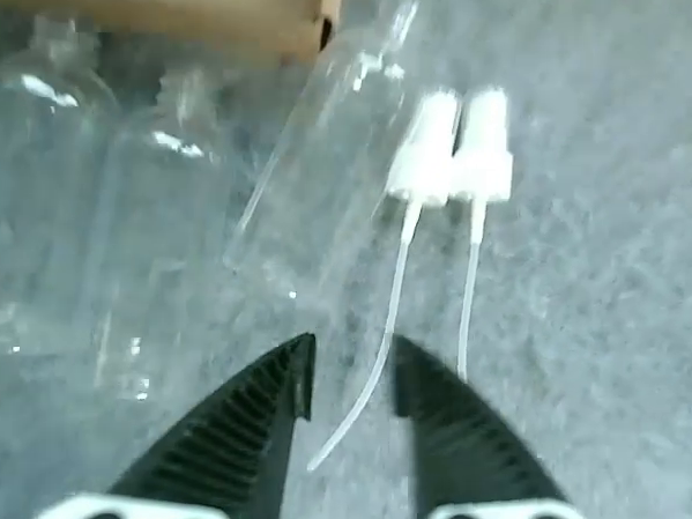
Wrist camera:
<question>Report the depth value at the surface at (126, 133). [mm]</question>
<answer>It's about 195 mm away.</answer>
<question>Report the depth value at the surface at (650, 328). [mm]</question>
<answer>It's about 213 mm away.</answer>
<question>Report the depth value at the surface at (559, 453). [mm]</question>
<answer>It's about 213 mm away.</answer>
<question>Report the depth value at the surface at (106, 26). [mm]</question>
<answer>It's about 194 mm away.</answer>
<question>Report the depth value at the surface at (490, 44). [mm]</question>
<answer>It's about 205 mm away.</answer>
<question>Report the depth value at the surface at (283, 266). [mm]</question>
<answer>It's about 201 mm away.</answer>
